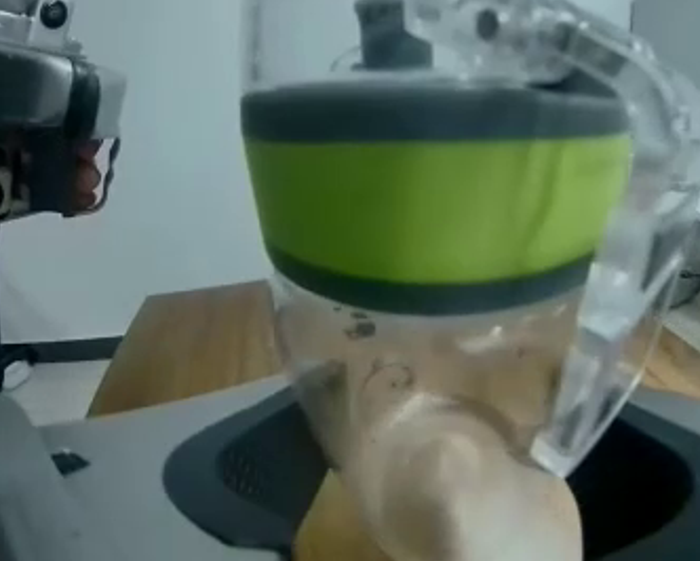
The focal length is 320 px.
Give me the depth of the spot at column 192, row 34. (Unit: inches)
about 33 in
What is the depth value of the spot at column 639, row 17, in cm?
about 70 cm
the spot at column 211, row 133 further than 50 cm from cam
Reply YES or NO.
YES
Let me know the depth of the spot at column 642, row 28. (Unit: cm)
about 72 cm
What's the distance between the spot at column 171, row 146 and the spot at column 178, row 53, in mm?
about 297 mm
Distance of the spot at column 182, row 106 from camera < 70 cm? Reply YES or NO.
NO
